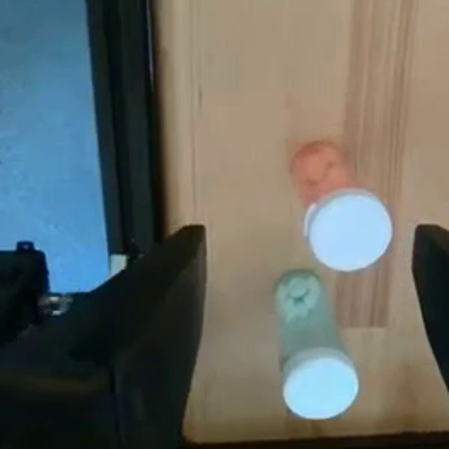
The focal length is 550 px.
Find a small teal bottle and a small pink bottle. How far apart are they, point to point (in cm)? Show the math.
Small teal bottle: at (314, 361), depth ~ 18.7 cm
Small pink bottle: at (349, 222), depth ~ 17.0 cm
Offset in the image plane ~ 5.0 cm
Depth offset = 18.7 - 17.0 = 1.7 cm
Distance = sqrt(offset in the image plane**2 + depth offset**2) = sqrt(5.0**2 + 1.7**2) = 5.3 cm
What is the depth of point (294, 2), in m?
0.21
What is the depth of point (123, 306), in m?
0.07
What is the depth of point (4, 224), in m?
1.10
